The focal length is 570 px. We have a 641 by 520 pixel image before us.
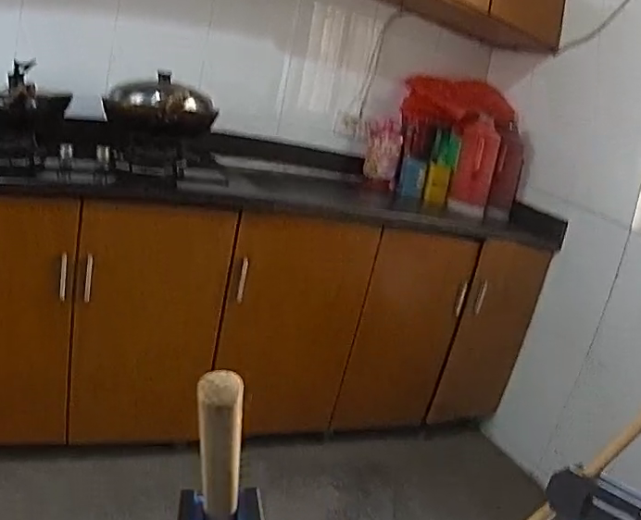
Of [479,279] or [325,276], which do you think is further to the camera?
[479,279]

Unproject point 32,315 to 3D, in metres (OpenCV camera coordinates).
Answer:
(-0.662, 0.111, 1.195)

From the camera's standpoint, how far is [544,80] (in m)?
1.995

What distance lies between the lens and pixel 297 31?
185.7 cm

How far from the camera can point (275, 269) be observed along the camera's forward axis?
1.453m

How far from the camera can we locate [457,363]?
1868mm

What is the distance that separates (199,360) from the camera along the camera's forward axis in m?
1.441

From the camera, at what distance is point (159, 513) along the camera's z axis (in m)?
1.264

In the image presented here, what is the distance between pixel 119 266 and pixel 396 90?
130.9 cm

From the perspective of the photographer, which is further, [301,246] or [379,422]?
[379,422]

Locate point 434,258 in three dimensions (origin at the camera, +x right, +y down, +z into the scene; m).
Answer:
(0.340, -0.011, 1.675)

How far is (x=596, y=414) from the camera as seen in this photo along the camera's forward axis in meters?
1.680

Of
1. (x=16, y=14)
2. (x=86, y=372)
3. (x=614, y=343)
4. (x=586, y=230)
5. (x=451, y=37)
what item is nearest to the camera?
(x=86, y=372)

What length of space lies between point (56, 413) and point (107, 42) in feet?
3.674

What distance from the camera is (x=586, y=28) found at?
5.911 ft

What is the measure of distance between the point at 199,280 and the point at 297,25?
1019mm

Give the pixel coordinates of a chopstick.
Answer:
[219,469]

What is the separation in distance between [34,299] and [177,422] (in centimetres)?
53.6
